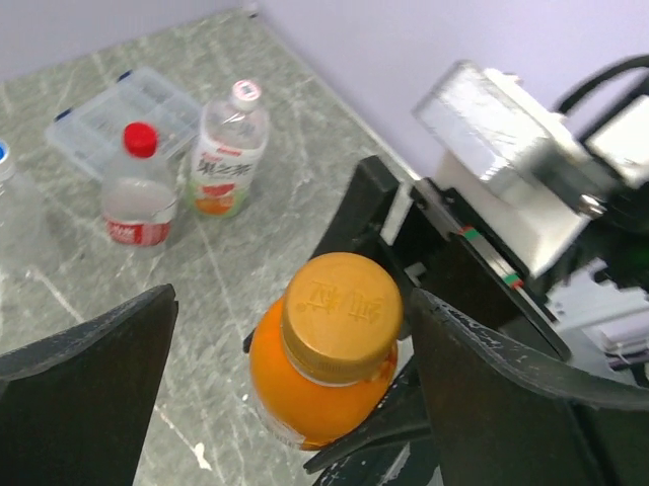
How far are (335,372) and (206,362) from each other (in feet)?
1.491

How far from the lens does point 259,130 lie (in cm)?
52.0

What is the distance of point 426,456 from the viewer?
60.1 centimetres

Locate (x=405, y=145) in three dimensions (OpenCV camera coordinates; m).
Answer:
(0.162, -0.198, 0.893)

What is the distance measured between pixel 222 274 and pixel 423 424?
0.471m

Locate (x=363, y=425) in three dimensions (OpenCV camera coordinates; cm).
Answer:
(1.7, 8.1, 19.3)

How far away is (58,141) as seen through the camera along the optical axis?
0.569 meters

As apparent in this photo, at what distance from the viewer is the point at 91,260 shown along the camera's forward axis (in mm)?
554

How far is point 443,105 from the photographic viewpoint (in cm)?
14.0

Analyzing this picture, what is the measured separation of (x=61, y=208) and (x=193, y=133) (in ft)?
0.705

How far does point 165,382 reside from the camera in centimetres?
52.2

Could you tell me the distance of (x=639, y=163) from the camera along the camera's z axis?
0.121 meters

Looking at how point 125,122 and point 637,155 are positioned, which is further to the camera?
point 125,122

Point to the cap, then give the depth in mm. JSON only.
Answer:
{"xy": [342, 315], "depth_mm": 139}

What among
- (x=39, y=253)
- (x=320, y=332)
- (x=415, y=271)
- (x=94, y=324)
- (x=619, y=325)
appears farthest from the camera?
(x=619, y=325)

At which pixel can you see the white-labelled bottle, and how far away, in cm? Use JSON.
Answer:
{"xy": [227, 152], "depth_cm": 51.0}

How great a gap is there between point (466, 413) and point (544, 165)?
0.249 feet

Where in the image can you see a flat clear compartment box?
[120,106]

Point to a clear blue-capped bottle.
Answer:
(7,208)

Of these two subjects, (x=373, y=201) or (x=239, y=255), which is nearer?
(x=373, y=201)

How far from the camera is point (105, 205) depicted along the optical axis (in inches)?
18.80
